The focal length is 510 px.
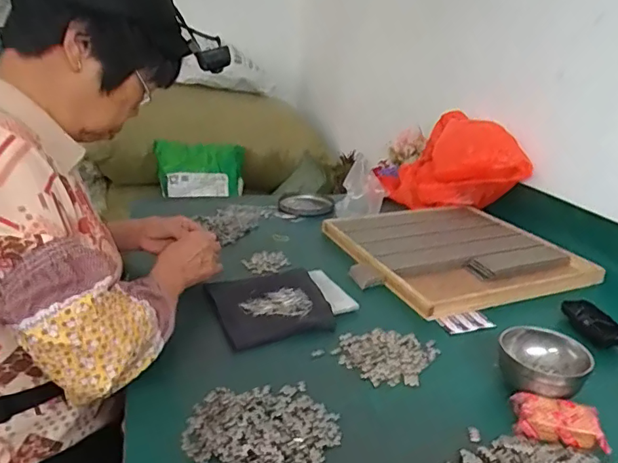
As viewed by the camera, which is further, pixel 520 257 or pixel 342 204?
pixel 342 204

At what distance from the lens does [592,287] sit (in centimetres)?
95.2

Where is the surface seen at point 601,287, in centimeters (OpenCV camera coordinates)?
(54.8, 10.6, 95.6)

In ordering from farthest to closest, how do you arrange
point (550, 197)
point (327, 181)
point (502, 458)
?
1. point (327, 181)
2. point (550, 197)
3. point (502, 458)

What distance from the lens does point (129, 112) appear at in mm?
753

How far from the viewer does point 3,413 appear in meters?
0.636

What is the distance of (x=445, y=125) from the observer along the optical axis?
4.395 feet

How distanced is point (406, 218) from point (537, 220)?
29.6 cm

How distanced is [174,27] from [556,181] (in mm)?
881

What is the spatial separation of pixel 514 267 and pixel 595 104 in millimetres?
426

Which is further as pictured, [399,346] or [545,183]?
[545,183]

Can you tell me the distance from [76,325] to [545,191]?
1025 mm

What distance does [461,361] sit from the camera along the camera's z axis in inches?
28.02

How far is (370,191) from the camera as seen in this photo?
1249 millimetres

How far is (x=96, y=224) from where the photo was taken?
2.358ft

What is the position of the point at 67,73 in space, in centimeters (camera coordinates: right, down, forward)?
(-32.3, -21.2, 68.4)

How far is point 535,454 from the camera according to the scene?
0.544m

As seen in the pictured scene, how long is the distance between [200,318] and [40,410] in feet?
0.798

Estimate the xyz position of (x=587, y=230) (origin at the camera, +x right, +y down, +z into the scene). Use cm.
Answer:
(57.8, -0.3, 105.8)

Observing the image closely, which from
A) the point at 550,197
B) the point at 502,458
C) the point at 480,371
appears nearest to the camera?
the point at 502,458

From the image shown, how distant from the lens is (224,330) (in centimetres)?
77.8

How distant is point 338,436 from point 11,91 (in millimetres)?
614

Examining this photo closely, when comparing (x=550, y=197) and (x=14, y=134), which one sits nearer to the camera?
(x=14, y=134)
